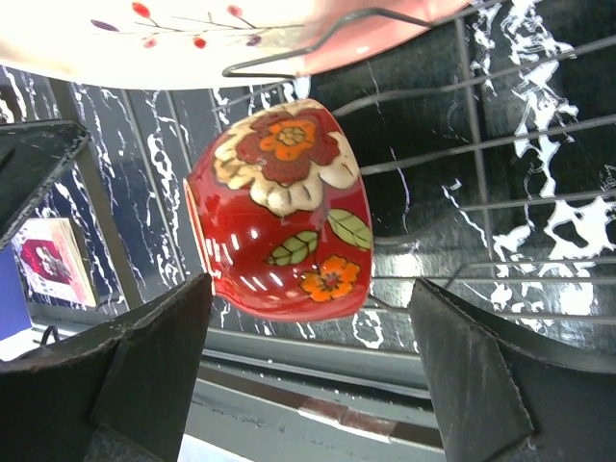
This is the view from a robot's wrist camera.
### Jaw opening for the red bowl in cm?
7.4 cm.

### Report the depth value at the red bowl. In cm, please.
14.7 cm.

